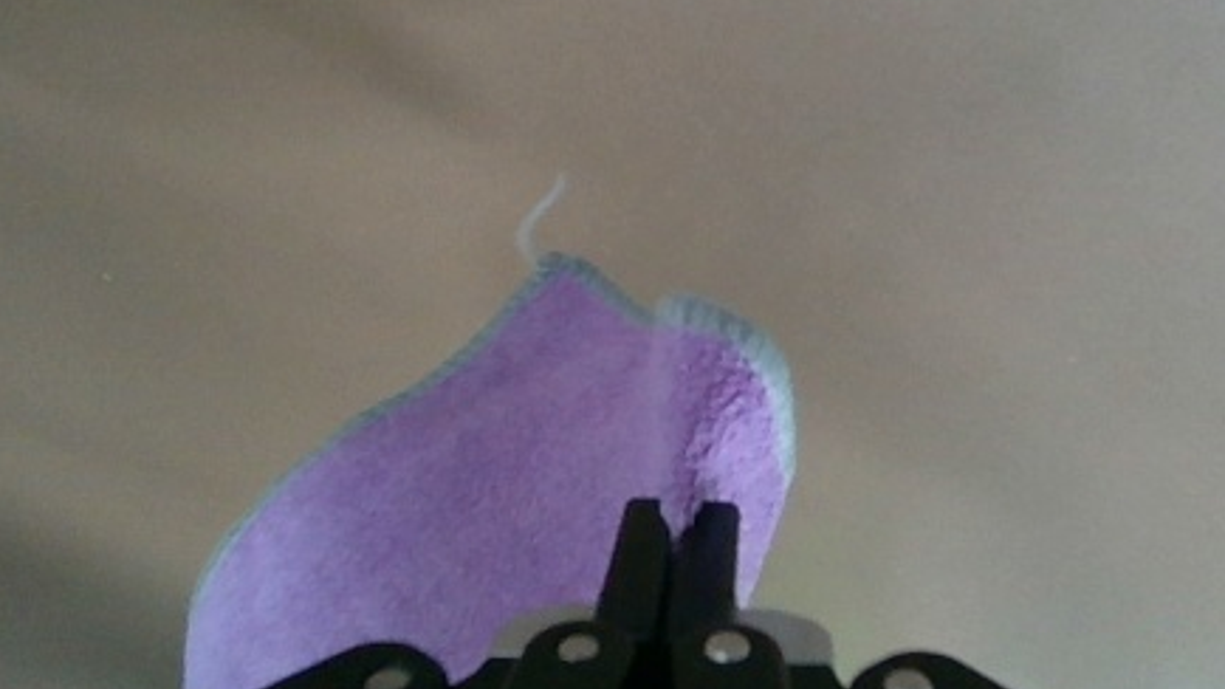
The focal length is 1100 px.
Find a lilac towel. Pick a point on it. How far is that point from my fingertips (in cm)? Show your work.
Where the fingertips would meet: pixel (679, 606), depth ≈ 16.4 cm
Lilac towel: pixel (461, 512), depth ≈ 23.0 cm
Ahead = object depth - fingertip depth = 23.0 - 16.4 = 6.6 cm
Right of the fingertips ≈ -5.0 cm
Down from the fingertips ≈ 0.5 cm
Distance = sqrt(ahead^2 + right^2 + down^2) = sqrt(6.6^2 + (-5.0)^2 + 0.5^2) = 8.3 cm
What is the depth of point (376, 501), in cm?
23.4
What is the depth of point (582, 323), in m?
0.27
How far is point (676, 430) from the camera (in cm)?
23.5
